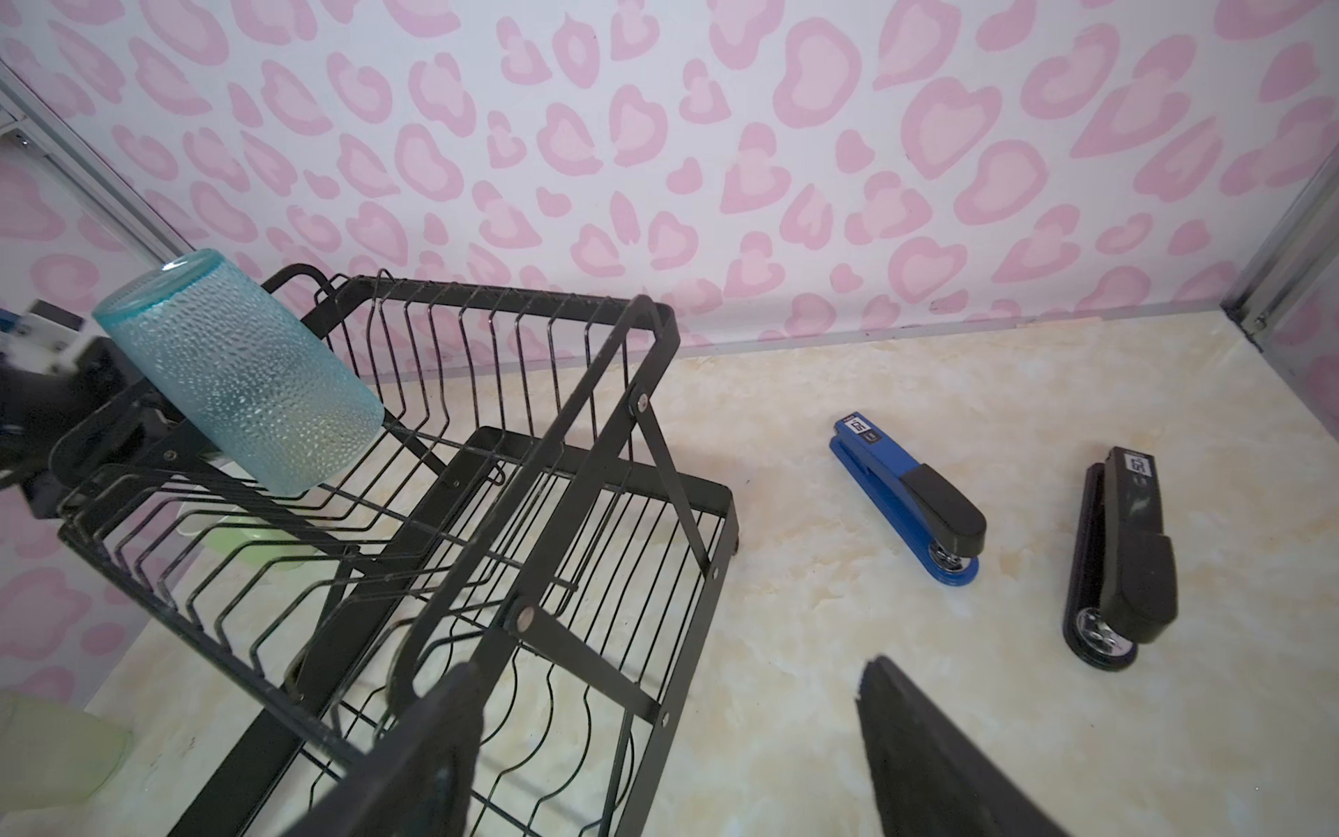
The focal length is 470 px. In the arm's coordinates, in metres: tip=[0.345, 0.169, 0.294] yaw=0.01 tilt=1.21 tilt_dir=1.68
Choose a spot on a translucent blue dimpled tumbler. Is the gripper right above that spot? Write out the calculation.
Translucent blue dimpled tumbler: pixel (211, 338)
Where the gripper would land: (773, 813)
Gap right in the picture ≈ -0.226 m
Gap up in the picture ≈ 0.159 m
Picture right, in the arm's axes = (cos(yaw), sin(yaw)) = (cos(0.01), sin(0.01)) = (1.000, 0.010)
Picture up, in the arm's axes = (-sin(yaw), cos(yaw)) = (-0.010, 1.000)
Move = gap right × picture right + gap up × picture up = -0.226 × (1.000, 0.010) + 0.159 × (-0.010, 1.000) = (-0.228, 0.157) m
Goal = tip + move = (0.345, 0.169) + (-0.228, 0.157) = (0.117, 0.326) m
Length of the move = √((-0.228)² + 0.157²) = 0.277 m
Lined up (within 0.02 m)? 0.277 ≥ 0.02, so no
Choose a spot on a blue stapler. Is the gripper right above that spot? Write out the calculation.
Blue stapler: pixel (927, 510)
Where the gripper would land: (773, 813)
Gap right in the picture ≈ 0.140 m
Gap up in the picture ≈ 0.157 m
Picture right, in the arm's axes = (cos(yaw), sin(yaw)) = (cos(0.01), sin(0.01)) = (1.000, 0.010)
Picture up, in the arm's axes = (-sin(yaw), cos(yaw)) = (-0.010, 1.000)
Move = gap right × picture right + gap up × picture up = 0.140 × (1.000, 0.010) + 0.157 × (-0.010, 1.000) = (0.138, 0.158) m
Goal = tip + move = (0.345, 0.169) + (0.138, 0.158) = (0.483, 0.327) m
Length of the move = √(0.138² + 0.158²) = 0.210 m
Lined up (within 0.02 m)? 0.210 ≥ 0.02, so no
